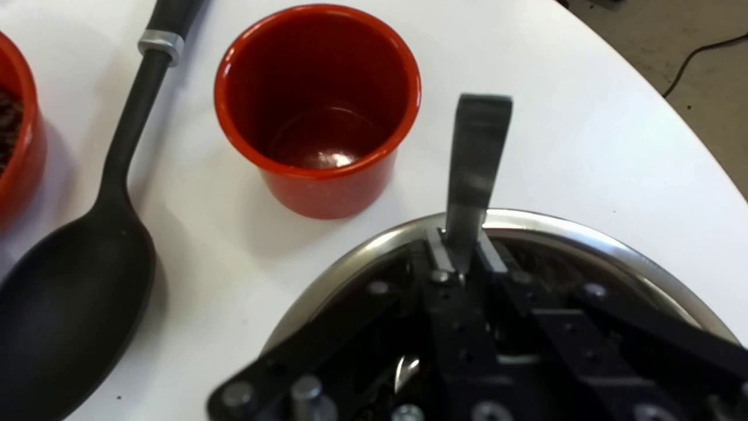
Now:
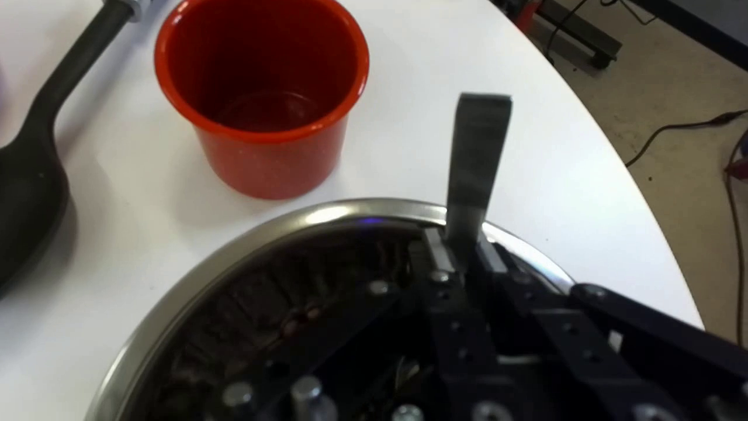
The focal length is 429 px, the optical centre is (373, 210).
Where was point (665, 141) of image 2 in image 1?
[700, 64]
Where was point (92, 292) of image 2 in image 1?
[192, 334]
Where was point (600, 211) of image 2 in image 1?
[665, 173]
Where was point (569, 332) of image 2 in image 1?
on the gripper
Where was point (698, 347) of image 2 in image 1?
on the gripper
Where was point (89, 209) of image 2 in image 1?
[171, 256]
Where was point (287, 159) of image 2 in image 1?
[357, 185]
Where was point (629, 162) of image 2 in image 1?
[665, 95]
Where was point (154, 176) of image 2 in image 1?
[223, 214]
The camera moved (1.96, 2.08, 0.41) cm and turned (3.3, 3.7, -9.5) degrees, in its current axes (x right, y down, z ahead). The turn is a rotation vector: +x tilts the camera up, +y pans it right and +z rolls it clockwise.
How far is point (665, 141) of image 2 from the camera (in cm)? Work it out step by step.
Match in image 1: (700, 64)
Lens distortion: small
With the camera's turn undone = (700, 64) rotated by (-3.3, -3.7, 9.5) degrees = (670, 147)
Shift in y = 147 - 141 = 6 px, too small to triangulate
Depth by eye ~ 138.7 cm
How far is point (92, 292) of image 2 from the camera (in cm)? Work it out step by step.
Match in image 1: (192, 334)
Lens distortion: small
With the camera's turn undone = (192, 334) rotated by (-3.3, -3.7, 9.5) degrees = (134, 330)
Shift in x = 134 - 92 = 42 px
Pixels from centre = 134 - 373 = -239 px
Depth = (focal length * move right - pixels from centre * move ahead) / shift = (429 * 1.96 - (-239) * 0.41) / 42 = (840.84 - (-97.99)) / 42 = 938.83 / 42 = 22.4 cm
